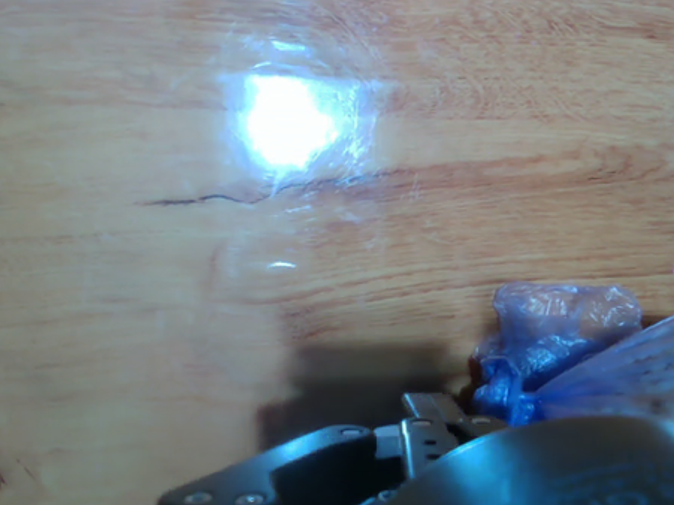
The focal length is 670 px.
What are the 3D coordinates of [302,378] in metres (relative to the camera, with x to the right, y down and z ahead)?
(-0.022, 0.080, 0.424)

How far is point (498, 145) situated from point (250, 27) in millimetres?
169

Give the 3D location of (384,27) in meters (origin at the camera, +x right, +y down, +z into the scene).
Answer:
(0.029, -0.138, 0.416)

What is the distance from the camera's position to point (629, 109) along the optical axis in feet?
1.40

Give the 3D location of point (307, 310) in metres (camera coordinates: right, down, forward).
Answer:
(-0.019, 0.036, 0.422)

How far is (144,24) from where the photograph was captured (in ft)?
1.34

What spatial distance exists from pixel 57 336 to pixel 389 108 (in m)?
0.25

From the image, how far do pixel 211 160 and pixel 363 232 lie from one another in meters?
0.10

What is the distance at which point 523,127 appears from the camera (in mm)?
424

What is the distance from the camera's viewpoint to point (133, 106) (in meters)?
0.41

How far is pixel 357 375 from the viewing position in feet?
1.40

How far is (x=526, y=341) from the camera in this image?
1.372ft

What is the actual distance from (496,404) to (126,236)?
0.24 metres

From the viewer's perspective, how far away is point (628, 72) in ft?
1.40

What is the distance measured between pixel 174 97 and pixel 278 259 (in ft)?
0.39

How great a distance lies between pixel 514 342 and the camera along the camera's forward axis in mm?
421

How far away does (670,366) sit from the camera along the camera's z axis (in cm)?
33.2

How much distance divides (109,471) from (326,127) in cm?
25.4
